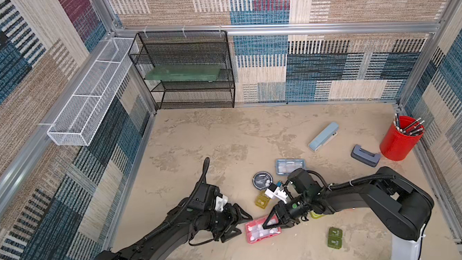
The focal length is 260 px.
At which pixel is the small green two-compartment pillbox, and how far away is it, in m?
(334, 240), 0.819 m
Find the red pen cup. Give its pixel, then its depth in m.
(404, 135), 0.917 m
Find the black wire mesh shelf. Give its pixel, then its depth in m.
(181, 67), 1.087 m
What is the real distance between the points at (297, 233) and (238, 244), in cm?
19.7
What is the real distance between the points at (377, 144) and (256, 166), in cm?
51.7
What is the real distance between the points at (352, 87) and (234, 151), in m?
0.626
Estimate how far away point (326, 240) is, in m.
0.844
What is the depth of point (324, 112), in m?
1.206
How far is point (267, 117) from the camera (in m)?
1.191
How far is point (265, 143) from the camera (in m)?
1.096
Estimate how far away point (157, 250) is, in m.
0.494
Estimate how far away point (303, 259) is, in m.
0.809
